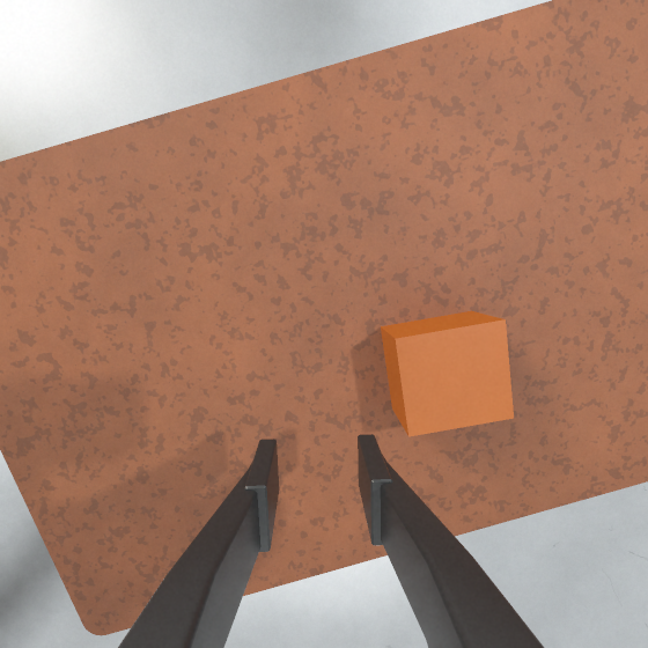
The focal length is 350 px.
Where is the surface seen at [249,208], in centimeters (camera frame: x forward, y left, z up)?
(16.4, 3.5, 5.4)

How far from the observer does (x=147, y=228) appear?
0.535ft

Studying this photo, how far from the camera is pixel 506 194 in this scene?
0.548ft

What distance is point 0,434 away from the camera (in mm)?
176

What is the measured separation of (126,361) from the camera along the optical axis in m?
0.172

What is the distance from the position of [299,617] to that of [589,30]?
332 mm

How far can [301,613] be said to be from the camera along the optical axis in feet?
0.653

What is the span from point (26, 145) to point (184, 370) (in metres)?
0.123

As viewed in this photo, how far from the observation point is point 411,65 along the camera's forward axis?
0.514 ft

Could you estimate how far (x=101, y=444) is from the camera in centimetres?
17.9

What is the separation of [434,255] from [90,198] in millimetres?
164

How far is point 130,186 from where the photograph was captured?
160 mm

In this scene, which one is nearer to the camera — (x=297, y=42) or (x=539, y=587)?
(x=297, y=42)

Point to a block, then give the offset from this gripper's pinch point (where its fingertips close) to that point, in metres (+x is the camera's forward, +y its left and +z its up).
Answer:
(448, 372), offset (0.023, -0.055, 0.029)

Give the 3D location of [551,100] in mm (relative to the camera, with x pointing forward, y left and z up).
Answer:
(161, -106, 104)

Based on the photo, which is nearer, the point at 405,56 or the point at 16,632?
the point at 405,56

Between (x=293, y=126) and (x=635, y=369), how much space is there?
0.701 ft
